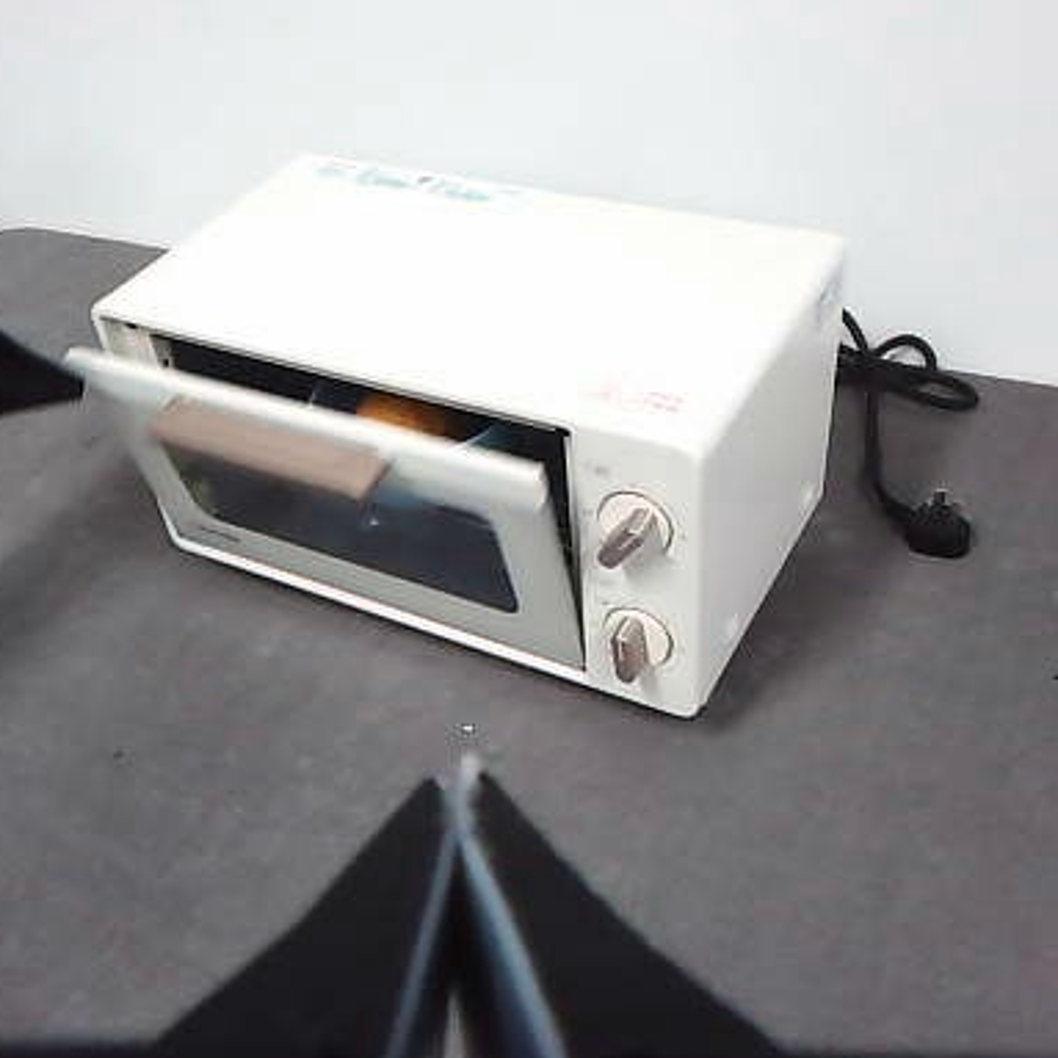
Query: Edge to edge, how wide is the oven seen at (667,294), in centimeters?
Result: Something like 26.4cm.
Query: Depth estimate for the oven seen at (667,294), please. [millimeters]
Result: Estimated at 632mm.
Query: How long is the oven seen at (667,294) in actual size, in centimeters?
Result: Looks like 41.3cm.
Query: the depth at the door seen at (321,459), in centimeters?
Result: Close to 62.3cm.
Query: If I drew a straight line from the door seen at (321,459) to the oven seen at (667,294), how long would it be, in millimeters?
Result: 194mm
